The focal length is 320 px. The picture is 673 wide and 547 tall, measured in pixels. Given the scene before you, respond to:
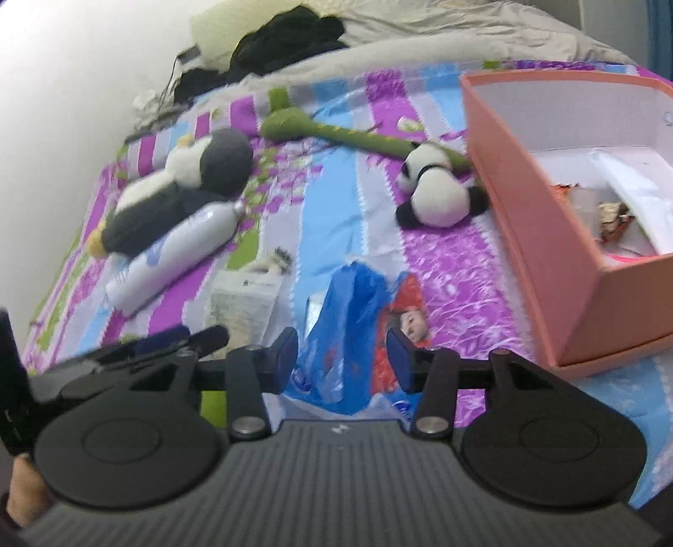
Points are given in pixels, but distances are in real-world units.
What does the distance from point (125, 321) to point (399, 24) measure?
105.4cm

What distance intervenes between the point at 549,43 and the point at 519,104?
0.53 m

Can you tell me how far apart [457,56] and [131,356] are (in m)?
0.73

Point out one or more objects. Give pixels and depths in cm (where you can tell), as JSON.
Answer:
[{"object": "pink box", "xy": [542, 235], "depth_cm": 15.7}, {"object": "blue plastic bag", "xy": [349, 319]}]

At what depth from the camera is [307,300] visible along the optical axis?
287 millimetres

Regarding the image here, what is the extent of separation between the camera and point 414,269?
0.902 ft

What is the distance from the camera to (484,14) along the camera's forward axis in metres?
0.71

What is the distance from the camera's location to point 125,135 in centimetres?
138.6

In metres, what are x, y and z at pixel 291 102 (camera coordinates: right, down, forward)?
(-0.109, -0.348, 0.614)

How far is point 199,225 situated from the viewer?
38.3 centimetres

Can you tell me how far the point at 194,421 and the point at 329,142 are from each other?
1.658 ft

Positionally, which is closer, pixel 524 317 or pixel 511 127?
pixel 524 317

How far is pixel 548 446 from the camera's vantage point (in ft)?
0.15

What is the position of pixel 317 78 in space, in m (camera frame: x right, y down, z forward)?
(-0.052, -0.398, 0.594)

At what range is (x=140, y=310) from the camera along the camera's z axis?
1.186ft

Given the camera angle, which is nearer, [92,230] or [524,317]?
[524,317]

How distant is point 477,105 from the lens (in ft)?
0.80

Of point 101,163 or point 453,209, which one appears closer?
point 453,209
